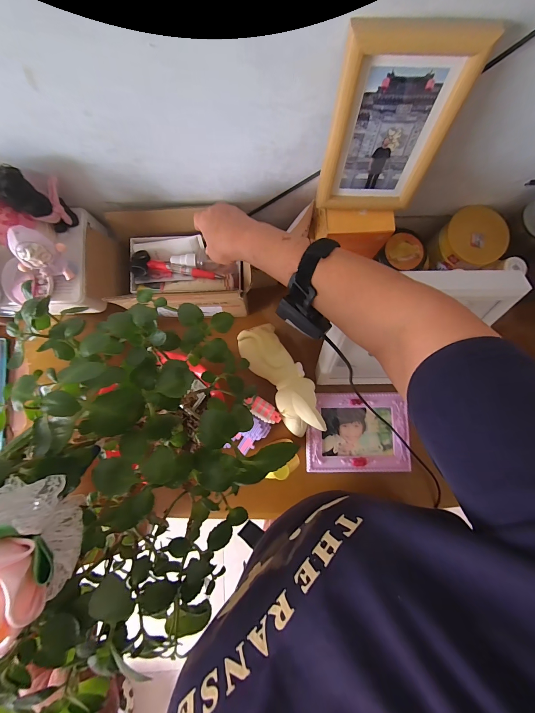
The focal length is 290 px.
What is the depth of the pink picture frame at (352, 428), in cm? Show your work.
Opposite edges: (306, 432), (409, 432)
Actual size across the line of sight ≈ 20.8 cm
Size in pixels = 409 - 306 = 103 px
Depth = focal length · actual size / size in pixels = 290 · 20.8 / 103 = 58.6 cm
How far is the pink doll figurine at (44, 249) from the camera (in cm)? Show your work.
Opposite edges: (8, 229), (74, 277)
Actual size across the line of sight ≈ 10.9 cm
Size in pixels = √((74 - 8)² + (277 - 229)²) = 82 px
Depth = focal length · actual size / size in pixels = 290 · 10.9 / 82 = 38.5 cm
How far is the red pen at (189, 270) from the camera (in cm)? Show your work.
Opposite edges: (146, 264), (223, 277)
Actual size across the line of sight ≈ 12.6 cm
Size in pixels = √((223 - 146)² + (277 - 264)²) = 78 px
Depth = focal length · actual size / size in pixels = 290 · 12.6 / 78 = 46.8 cm
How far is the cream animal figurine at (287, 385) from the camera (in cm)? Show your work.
Opposite edges: (254, 327), (321, 431)
Actual size across the line of sight ≈ 23.6 cm
Size in pixels = √((321 - 254)² + (431 - 327)²) = 124 px
Depth = focal length · actual size / size in pixels = 290 · 23.6 / 124 = 55.2 cm
